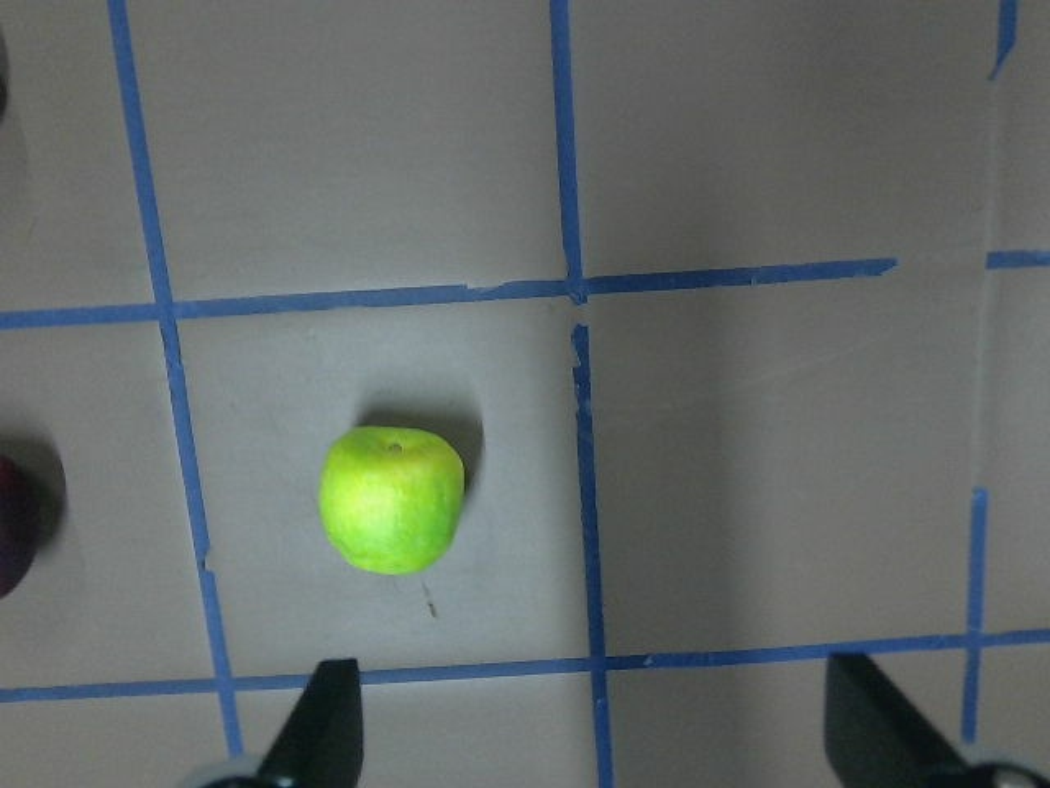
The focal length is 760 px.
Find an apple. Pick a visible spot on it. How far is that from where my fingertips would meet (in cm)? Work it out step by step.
Where the fingertips would meet: at (588, 670), depth ≈ 16.0 cm
Apple: at (391, 480), depth ≈ 38.8 cm
Ahead = object depth - fingertip depth = 38.8 - 16.0 = 22.8 cm
Right of the fingertips ≈ -8.3 cm
Down from the fingertips ≈ -1.5 cm
Distance = √(ahead² + right² + down²) = √(22.8² + (-8.3)² + (-1.5)²) = 24.3 cm
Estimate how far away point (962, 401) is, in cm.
45.4
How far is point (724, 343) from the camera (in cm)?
44.6
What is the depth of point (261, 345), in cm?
44.5
